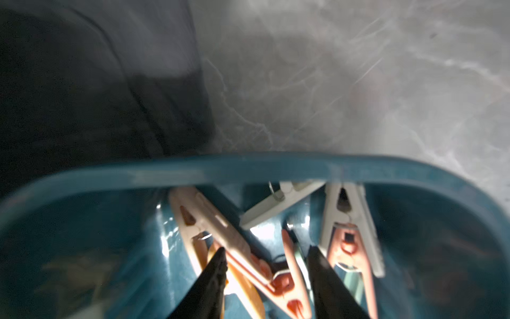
Question: What vertical offset, in the gripper frame, lies between the pastel plastic clothespins seen at [217, 226] and the gripper's approach axis? Tell me briefly.
Answer: Roughly 9mm up.

Question: What's the distance to the pastel plastic clothespins seen at [217, 226] from the camera position? Answer in a sentence.
Answer: The pastel plastic clothespins seen at [217, 226] sit about 101mm away.

Question: How far left or right should I steer the arm to line up with the pastel plastic clothespins seen at [217, 226]? Tell me briefly.
Answer: Close to 26mm to the left.

